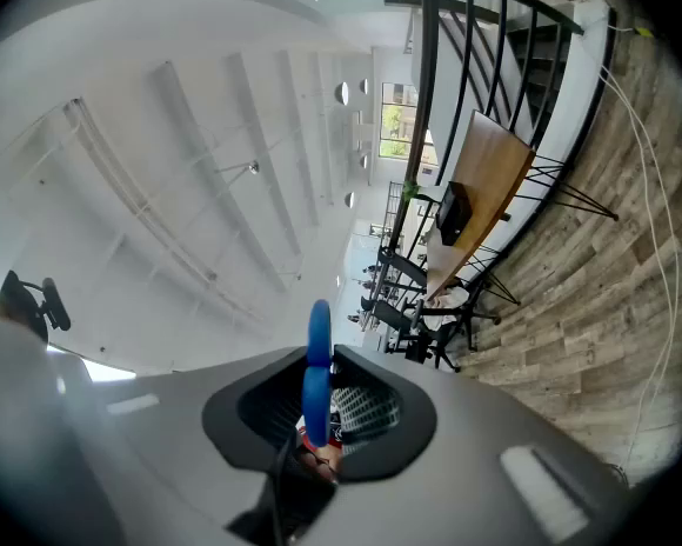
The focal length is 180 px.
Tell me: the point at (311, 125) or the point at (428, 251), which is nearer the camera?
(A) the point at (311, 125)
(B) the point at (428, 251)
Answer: (B)
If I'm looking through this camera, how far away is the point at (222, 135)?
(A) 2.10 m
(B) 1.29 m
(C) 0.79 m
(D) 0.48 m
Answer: (A)
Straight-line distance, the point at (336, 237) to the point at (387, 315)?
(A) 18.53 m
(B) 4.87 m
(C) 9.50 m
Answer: (B)
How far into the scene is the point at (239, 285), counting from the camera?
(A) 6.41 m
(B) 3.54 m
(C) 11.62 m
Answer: (B)
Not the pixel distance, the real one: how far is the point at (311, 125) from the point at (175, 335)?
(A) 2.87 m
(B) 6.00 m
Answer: (B)
